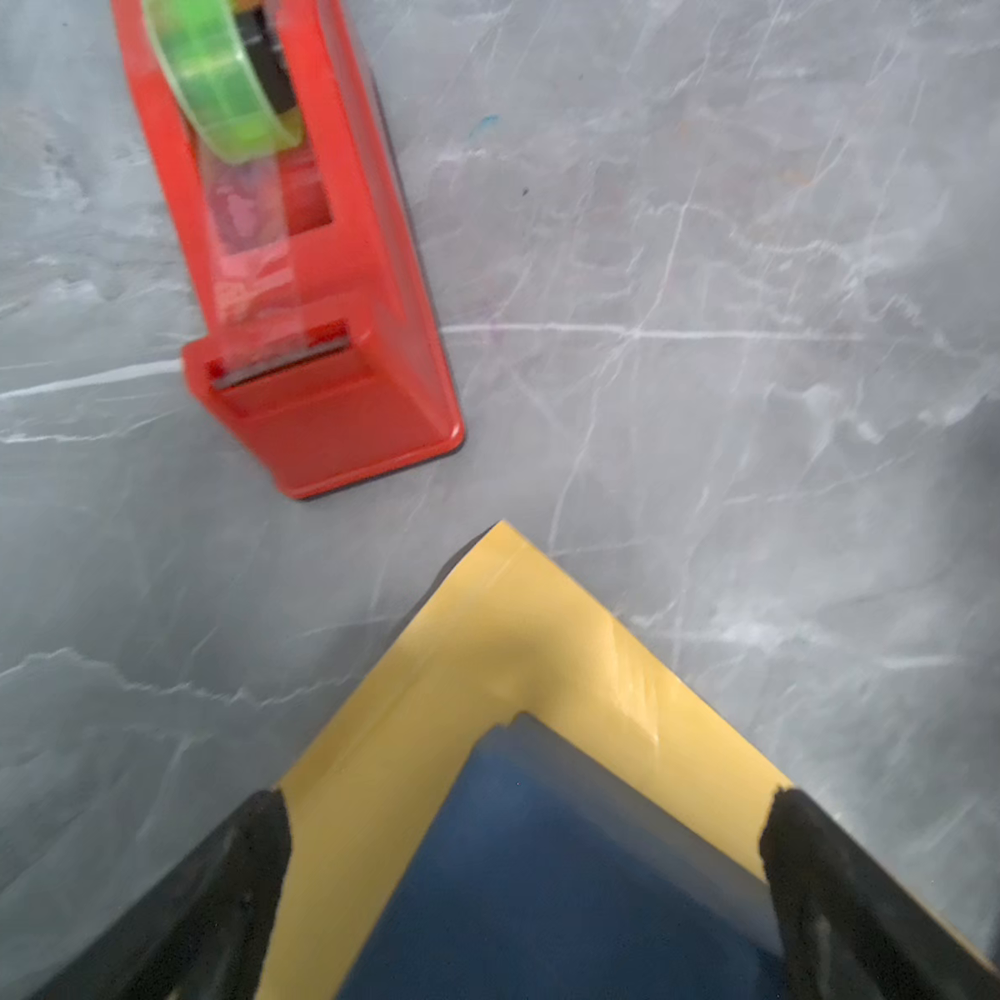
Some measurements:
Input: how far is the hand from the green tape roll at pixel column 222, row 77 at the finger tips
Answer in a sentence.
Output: The gap from the gripper tips to the green tape roll at pixel column 222, row 77 is around 16.9cm.
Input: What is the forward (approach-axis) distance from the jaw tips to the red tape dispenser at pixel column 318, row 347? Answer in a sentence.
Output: The approach depth from the fingertips to the red tape dispenser at pixel column 318, row 347 is about 6.3cm.
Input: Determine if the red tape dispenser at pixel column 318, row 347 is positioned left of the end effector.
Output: Yes.
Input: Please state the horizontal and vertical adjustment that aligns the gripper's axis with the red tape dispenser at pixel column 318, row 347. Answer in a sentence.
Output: To line the gripper up with the red tape dispenser at pixel column 318, row 347 in its own frame, it should move 4.5cm left and 6.2cm up.
